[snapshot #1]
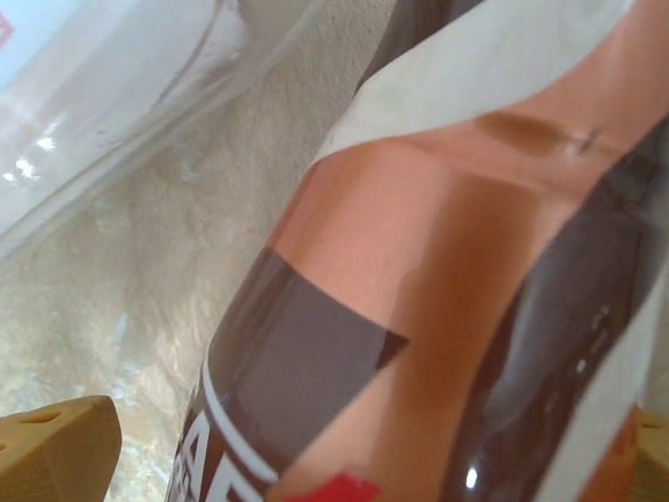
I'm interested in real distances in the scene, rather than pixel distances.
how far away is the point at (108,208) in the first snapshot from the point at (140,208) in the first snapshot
0.9 centimeters
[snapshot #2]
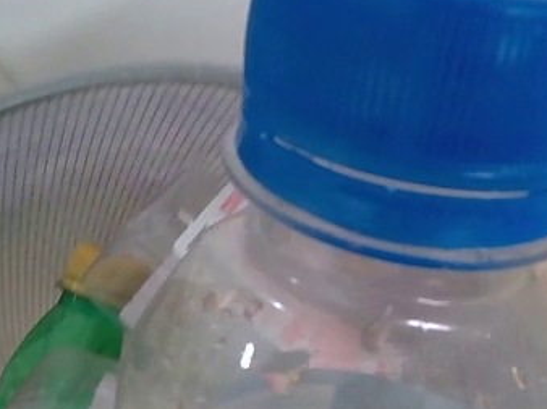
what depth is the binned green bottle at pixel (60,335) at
23.6 centimeters
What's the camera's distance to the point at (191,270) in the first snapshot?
10.2 centimeters
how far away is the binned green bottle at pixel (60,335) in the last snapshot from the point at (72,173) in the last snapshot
6.1 centimeters
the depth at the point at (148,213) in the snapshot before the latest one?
10.0 centimeters
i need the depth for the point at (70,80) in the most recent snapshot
22.5 centimeters
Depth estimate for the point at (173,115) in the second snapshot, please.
22.6 centimeters
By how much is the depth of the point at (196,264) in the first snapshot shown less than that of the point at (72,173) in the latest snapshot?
14.7 centimeters
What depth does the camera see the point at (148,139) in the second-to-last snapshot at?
9.4 centimeters
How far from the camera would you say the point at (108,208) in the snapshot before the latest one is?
10.2 centimeters
